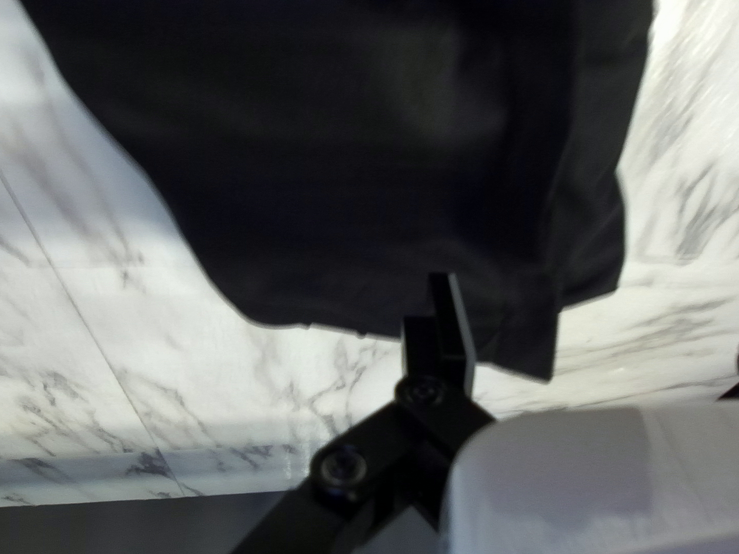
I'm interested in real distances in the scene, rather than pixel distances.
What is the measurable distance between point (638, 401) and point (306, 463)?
1.265 ft

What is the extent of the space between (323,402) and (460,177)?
0.987ft

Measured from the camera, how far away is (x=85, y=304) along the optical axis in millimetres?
375

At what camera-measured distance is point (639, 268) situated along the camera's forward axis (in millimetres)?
395

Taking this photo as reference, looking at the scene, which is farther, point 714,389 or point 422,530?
point 422,530

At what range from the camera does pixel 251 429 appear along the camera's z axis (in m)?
0.56

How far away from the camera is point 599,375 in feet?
1.73

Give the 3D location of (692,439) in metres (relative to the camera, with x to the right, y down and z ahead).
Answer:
(0.044, 0.022, 0.073)

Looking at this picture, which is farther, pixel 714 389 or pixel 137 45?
pixel 714 389

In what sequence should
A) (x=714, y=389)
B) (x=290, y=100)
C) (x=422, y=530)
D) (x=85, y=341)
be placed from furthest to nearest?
(x=422, y=530), (x=714, y=389), (x=85, y=341), (x=290, y=100)

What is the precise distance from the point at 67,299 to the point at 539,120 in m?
0.32

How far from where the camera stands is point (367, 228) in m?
0.33

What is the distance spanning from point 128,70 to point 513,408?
0.48m

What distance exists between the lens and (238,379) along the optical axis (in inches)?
18.68

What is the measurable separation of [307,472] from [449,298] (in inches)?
23.39

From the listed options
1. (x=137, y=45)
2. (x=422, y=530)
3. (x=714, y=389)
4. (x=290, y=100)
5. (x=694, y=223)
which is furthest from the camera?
(x=422, y=530)

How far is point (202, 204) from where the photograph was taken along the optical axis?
307mm

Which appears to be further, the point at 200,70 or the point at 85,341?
the point at 85,341

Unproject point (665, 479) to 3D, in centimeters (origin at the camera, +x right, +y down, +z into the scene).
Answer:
(3.8, 2.6, 6.8)

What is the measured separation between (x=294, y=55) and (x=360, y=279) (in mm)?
152

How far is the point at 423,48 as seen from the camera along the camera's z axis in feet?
0.81

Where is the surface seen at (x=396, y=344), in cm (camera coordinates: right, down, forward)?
(2.3, 5.6, 45.0)

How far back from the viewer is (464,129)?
0.915 ft
